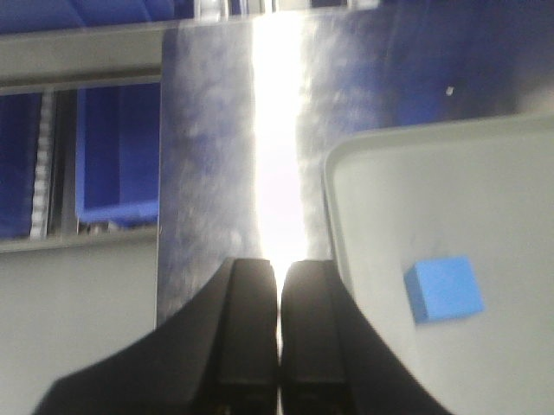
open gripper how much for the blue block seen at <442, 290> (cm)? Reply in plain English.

The blue block seen at <442, 290> has a width of 4.4 cm.

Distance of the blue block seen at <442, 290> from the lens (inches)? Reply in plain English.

The z-distance from the camera to the blue block seen at <442, 290> is 10.6 in.

